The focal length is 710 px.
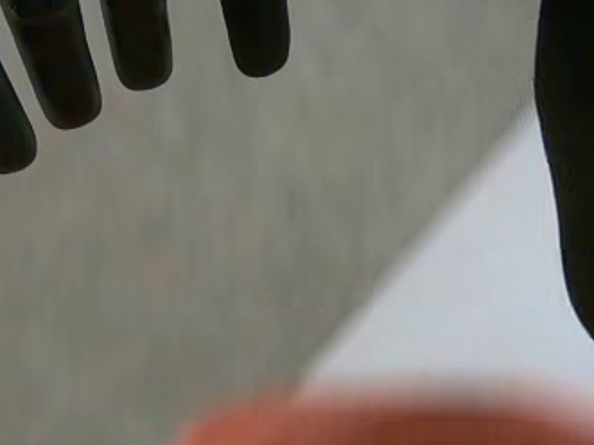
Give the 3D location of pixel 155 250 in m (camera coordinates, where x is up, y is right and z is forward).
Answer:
(-0.021, -0.107, 0.525)

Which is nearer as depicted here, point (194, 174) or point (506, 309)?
point (506, 309)

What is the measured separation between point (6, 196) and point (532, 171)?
36.2 centimetres

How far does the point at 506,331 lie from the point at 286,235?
8.96 inches

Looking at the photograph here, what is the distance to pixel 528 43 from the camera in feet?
1.946

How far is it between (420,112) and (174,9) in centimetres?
20.5

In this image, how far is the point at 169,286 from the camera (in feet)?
1.737

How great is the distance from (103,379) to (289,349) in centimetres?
14.7

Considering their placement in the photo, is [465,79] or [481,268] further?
[465,79]

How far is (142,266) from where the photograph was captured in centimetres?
52.4

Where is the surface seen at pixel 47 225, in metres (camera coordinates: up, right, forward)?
(-0.002, -0.181, 0.504)

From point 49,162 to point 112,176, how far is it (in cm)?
4.5

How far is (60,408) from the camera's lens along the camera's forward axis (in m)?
0.514

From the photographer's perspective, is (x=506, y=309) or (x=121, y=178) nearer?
(x=506, y=309)

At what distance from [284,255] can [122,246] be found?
0.124 metres

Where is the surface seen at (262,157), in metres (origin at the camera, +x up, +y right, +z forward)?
(0.049, -0.027, 0.542)

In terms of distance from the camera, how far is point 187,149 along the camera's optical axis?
52.7 cm

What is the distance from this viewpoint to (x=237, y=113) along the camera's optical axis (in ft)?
1.756

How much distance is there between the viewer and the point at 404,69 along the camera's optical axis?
1.860ft

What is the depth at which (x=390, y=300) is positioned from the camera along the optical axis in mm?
507

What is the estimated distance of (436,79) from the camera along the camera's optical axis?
1.885 feet
